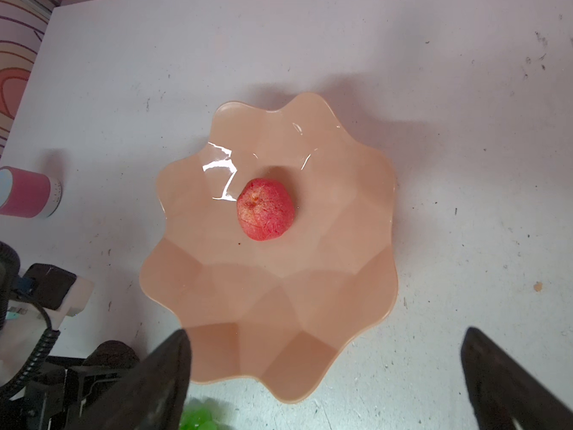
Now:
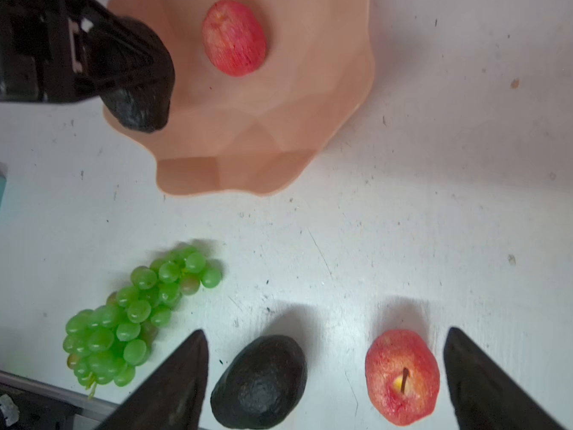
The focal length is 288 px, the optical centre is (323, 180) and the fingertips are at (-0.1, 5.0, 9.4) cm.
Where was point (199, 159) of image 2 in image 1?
[220, 326]
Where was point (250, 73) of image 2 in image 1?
[277, 237]
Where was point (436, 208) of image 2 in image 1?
[459, 410]
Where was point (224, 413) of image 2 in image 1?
out of view
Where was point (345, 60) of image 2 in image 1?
[368, 251]
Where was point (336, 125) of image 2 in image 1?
[361, 330]
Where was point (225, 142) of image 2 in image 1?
[248, 303]
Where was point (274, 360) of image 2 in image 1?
out of view
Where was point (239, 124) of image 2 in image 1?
[263, 285]
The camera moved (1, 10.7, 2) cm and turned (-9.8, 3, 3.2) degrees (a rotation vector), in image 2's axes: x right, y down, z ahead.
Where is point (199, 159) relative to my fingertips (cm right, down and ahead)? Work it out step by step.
Match in image 1: (220, 326)
Lens distortion: small, but non-square pixels can throw off triangulation
Estimated depth ≈ 27.0 cm
Right of the camera = (x - centre x) · depth / focal length = (199 - 323) · 27.0 / 288 = -11.6 cm
Down from the camera = (y - centre y) · depth / focal length = (159 - 180) · 27.0 / 288 = -2.0 cm
From the fingertips = (right, down, depth) - fingertips = (-11.6, -2.0, 27.0) - (-0.1, 5.0, 9.4) = (-11.5, -7.0, 17.6) cm
Between the fingers? no
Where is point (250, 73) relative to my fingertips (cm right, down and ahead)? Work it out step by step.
Match in image 1: (277, 237)
Lens distortion: small, but non-square pixels can throw off triangulation
Estimated depth ≈ 29.5 cm
Right of the camera ≈ -7.5 cm
Down from the camera ≈ -10.3 cm
From the fingertips = (right, down, depth) - fingertips = (-7.5, -10.3, 29.5) - (-0.1, 5.0, 9.4) = (-7.4, -15.3, 20.1) cm
Between the fingers? no
